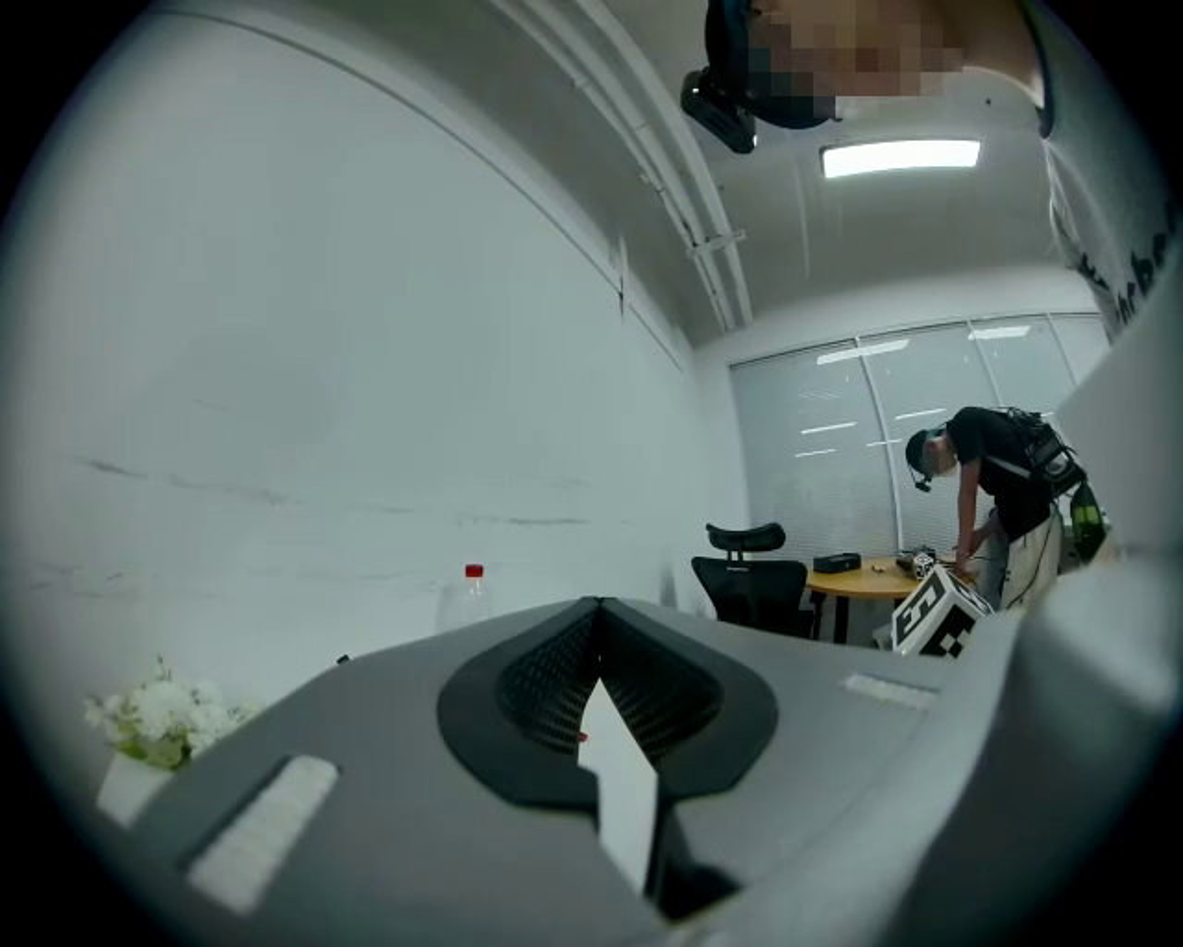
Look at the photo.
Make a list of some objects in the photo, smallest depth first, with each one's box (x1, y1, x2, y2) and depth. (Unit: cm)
1. clear plastic bottle: [436, 564, 492, 633]; 43.9 cm
2. black office chair: [691, 523, 815, 638]; 102.1 cm

